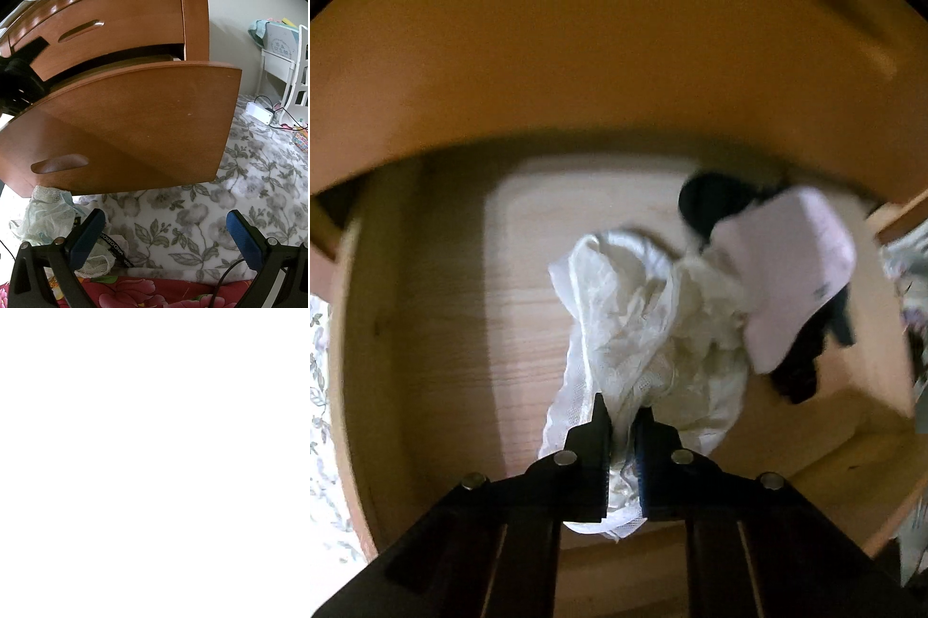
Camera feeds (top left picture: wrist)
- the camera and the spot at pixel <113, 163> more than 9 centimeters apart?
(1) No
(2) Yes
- 2
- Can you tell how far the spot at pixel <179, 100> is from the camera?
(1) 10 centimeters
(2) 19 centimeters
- 1
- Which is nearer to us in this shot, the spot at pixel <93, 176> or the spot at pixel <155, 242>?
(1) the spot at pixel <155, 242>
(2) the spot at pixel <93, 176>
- 2
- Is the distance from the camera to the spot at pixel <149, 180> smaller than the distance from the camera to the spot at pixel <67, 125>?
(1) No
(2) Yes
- 1
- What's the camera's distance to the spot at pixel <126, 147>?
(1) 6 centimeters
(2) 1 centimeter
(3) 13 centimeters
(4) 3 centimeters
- 3
